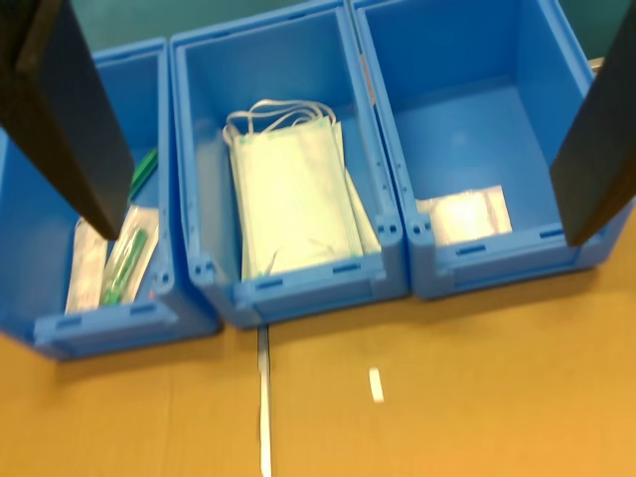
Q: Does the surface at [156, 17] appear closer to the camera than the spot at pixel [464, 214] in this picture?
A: no
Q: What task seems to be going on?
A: Sorting small supplies into bins
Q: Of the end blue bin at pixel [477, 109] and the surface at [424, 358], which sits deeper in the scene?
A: the end blue bin at pixel [477, 109]
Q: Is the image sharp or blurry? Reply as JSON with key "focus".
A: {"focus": "blurry"}
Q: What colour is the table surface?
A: The table surface is orange-brown.
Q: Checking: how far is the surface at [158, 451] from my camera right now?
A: 18.0 inches
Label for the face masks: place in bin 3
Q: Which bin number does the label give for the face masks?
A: Bin 3
